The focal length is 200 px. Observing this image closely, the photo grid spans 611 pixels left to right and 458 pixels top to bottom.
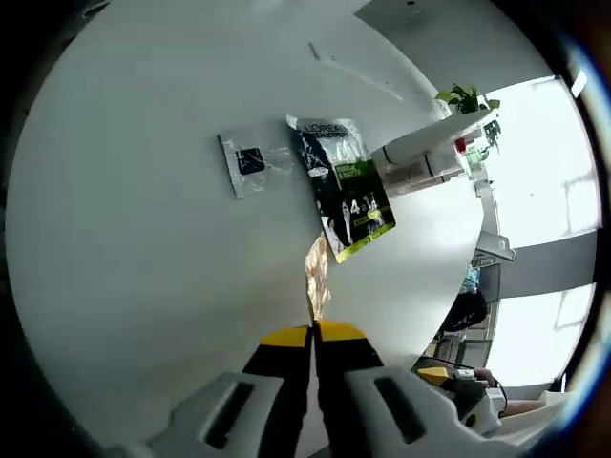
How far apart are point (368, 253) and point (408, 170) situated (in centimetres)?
10.9

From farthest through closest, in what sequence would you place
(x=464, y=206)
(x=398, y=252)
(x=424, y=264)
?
(x=464, y=206)
(x=424, y=264)
(x=398, y=252)

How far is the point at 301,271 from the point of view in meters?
0.17

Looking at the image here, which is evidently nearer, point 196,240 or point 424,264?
point 196,240

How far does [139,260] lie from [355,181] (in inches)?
8.74

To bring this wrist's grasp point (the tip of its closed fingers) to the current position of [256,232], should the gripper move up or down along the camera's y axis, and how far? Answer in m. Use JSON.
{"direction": "up", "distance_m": 0.048}

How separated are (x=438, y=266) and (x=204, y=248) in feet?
1.41

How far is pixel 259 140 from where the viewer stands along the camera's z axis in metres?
0.17

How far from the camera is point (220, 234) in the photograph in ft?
0.45

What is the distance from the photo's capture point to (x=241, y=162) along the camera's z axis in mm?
153

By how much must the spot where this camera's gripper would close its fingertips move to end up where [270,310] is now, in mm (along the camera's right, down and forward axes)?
(-29, 15, 28)

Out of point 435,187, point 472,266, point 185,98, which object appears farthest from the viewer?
point 472,266

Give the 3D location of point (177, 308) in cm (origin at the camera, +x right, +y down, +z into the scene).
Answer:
(-9.3, 5.6, 11.1)

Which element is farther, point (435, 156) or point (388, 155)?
point (388, 155)

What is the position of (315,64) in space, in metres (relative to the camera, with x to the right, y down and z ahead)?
(0.009, -0.254, 0.233)

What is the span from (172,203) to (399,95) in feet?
1.83

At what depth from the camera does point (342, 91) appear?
0.25 meters

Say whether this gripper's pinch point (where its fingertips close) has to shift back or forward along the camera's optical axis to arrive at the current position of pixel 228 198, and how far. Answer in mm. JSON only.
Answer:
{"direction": "forward", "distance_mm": 21}

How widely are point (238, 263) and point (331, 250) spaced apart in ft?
0.30

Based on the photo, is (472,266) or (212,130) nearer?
(212,130)

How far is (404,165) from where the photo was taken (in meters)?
0.21

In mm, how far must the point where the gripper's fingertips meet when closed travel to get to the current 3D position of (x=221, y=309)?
63

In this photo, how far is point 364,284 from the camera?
0.22 m

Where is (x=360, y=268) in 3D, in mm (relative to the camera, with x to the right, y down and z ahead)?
(57, 44, 216)

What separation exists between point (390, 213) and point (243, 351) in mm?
230

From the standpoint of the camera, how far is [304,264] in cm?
17.6

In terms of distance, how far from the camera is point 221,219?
14.0cm
